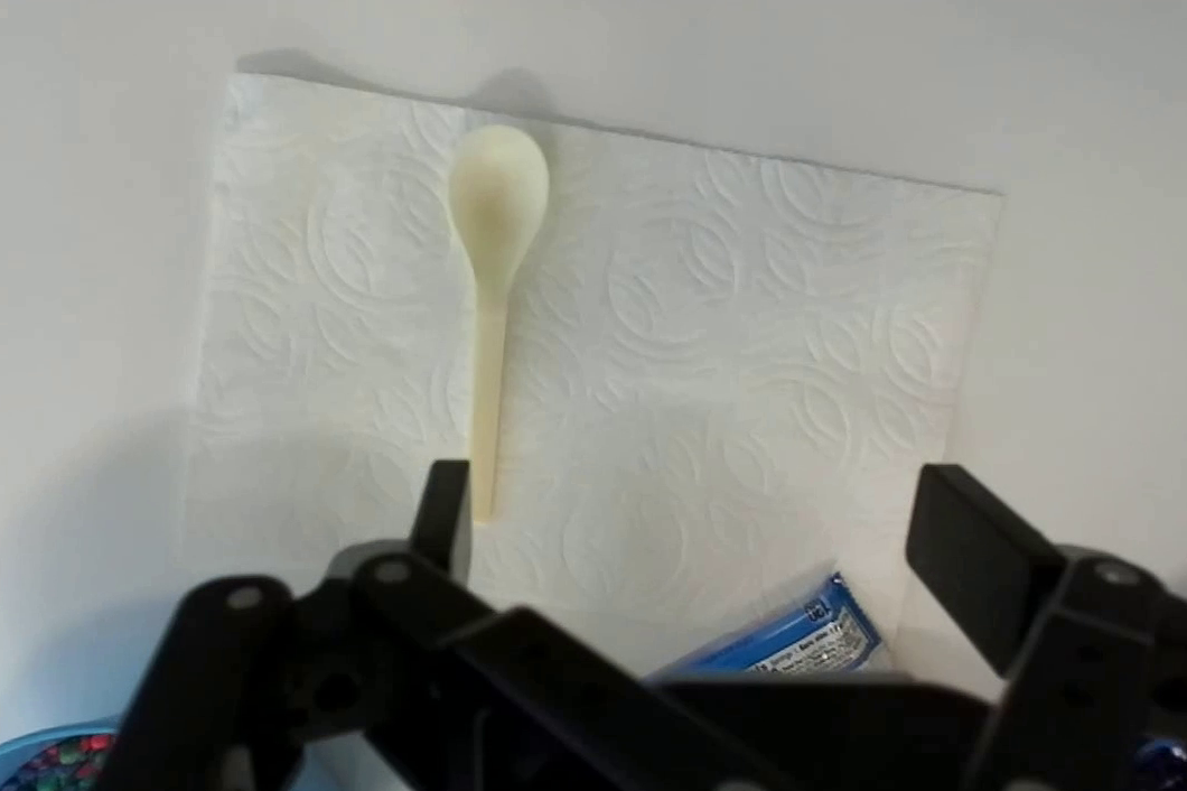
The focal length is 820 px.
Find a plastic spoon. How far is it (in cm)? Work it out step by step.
Position in the image: (491, 314)
Endpoints: (499, 124), (499, 444)
Size in the image = 444 - 124 = 320 px
Physical size ~ 11.5 cm
Distance from the camera = focal length * physical size / size in the image = 820 * 11.5 / 320 = 29.5 cm
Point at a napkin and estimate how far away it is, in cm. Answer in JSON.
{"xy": [741, 326], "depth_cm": 30.1}
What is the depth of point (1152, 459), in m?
0.309
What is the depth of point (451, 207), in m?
0.291
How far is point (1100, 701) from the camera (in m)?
0.084
